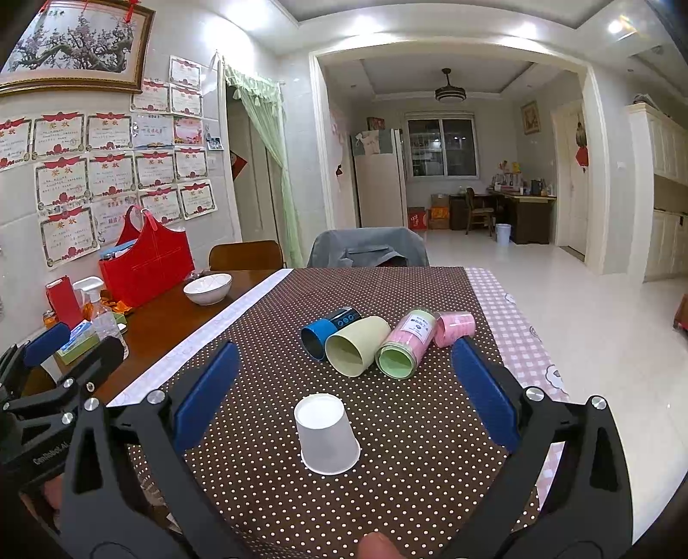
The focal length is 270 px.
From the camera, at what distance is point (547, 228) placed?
10.303 feet

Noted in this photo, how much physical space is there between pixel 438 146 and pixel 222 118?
4.14 m

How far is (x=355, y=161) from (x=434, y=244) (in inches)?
68.69

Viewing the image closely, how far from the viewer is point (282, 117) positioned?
2336 millimetres

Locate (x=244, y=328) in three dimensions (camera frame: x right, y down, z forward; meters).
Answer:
(-0.242, 0.146, 0.604)

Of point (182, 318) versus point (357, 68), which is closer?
point (182, 318)

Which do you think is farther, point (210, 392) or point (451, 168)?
point (451, 168)

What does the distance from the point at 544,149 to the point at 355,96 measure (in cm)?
326.4

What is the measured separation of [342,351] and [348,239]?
0.79m

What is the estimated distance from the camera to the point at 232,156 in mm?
2351

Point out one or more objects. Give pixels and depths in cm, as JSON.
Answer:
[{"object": "white paper cup", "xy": [328, 434], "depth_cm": 23.2}, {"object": "dotted brown tablecloth", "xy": [409, 452], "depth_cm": 26.3}]

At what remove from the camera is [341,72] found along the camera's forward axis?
2876 mm

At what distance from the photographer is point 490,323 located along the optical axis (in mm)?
504

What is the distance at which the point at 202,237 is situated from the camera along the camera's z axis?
143.9 cm

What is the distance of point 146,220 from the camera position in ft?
2.71

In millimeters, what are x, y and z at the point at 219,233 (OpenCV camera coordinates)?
(-816, -232, 1600)

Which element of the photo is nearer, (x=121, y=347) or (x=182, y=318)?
(x=121, y=347)

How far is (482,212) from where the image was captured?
4.06 metres
